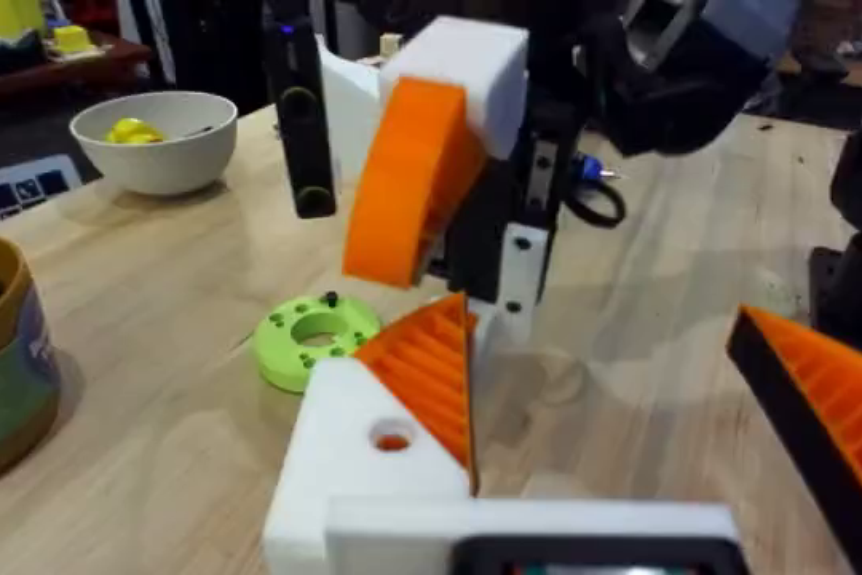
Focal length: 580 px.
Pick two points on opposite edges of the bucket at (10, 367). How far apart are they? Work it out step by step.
True size ~ 13.1 cm
Endpoints: (10, 241), (10, 467)
Size in the image = 467 - 241 = 226 px
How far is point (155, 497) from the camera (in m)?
0.321
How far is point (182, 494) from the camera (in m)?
0.323
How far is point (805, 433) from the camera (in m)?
0.161
